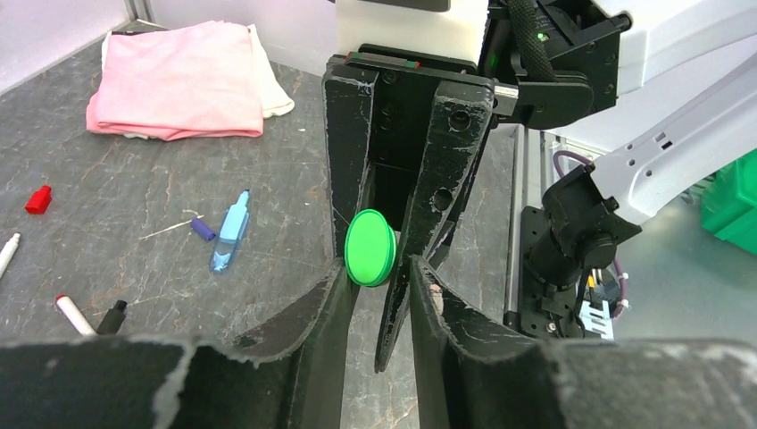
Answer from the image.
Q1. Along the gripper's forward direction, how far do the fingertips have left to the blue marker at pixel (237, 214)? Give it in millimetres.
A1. 204 mm

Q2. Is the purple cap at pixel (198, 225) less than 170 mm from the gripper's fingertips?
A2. no

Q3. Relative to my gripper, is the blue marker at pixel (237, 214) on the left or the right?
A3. left

